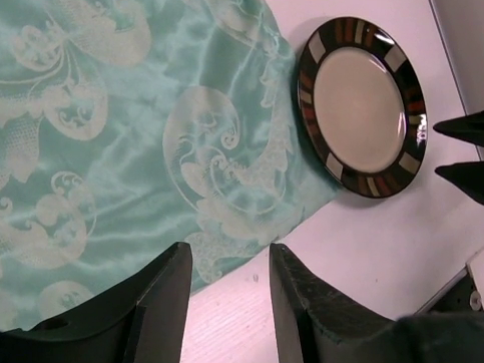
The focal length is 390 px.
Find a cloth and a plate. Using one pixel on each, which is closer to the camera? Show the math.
Cloth: pixel (107, 118), depth ≈ 33.1 cm
Plate: pixel (362, 103), depth ≈ 50.3 cm
Depths: 33.1 < 50.3
Answer: cloth
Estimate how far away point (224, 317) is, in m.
0.380
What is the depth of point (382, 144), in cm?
51.2
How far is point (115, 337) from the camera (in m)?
0.066
